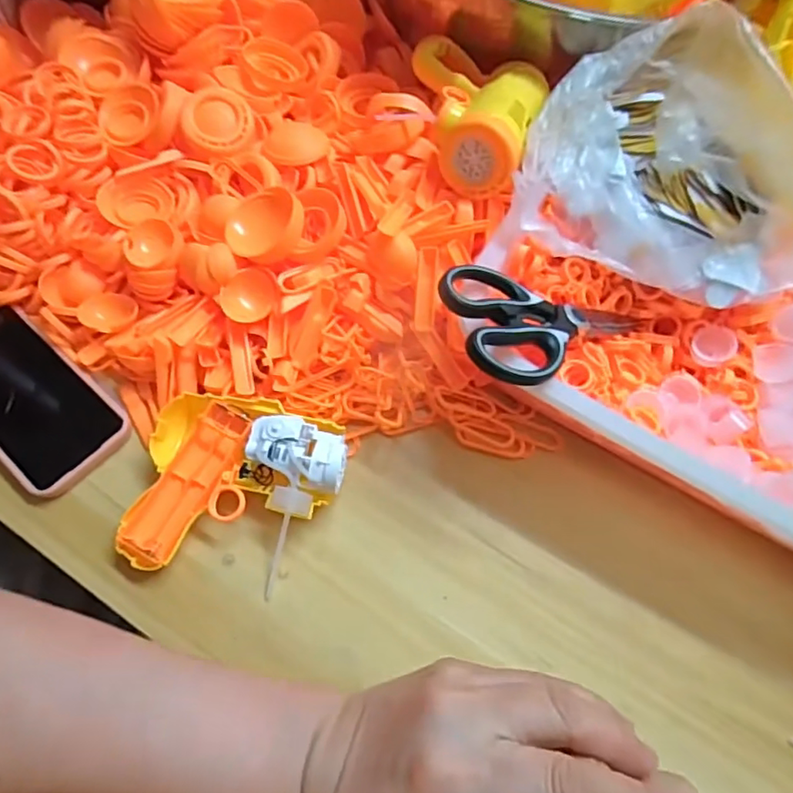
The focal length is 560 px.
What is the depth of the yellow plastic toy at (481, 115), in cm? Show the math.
Edges: (458, 46), (460, 193)
True size across the view: about 11.5 cm
Apparent size = sqrt((460 - 458)^2 + (193 - 46)^2) = 147 px
Distance = focal length * true size / apparent size = 560 * 11.5 / 147 = 43.8 cm
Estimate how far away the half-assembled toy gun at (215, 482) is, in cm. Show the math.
Edges: (210, 395), (144, 571)
True size across the view: about 12.8 cm
Apparent size = sqrt((210 - 144)^2 + (571 - 395)^2) = 188 px
Distance = focal length * true size / apparent size = 560 * 12.8 / 188 = 38.1 cm
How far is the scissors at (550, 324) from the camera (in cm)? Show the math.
Edges: (446, 271), (626, 332)
True size across the view: about 13.1 cm
Apparent size = sqrt((626 - 446)^2 + (332 - 271)^2) = 190 px
Distance = focal length * true size / apparent size = 560 * 13.1 / 190 = 38.6 cm
